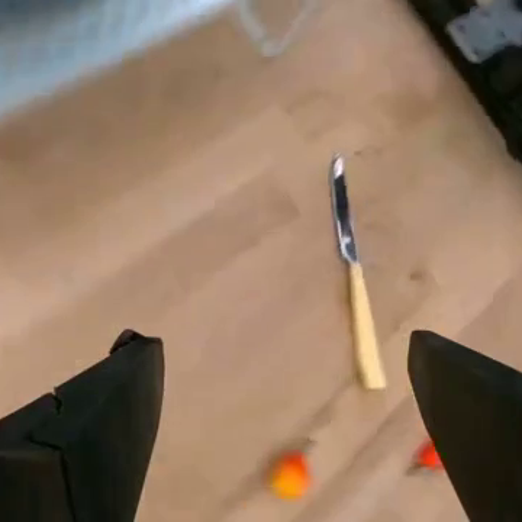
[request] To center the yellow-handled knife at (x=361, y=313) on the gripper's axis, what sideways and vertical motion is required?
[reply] right by 0.094 meters and down by 0.124 meters
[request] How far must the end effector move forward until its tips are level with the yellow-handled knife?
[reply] approx. 0.276 meters
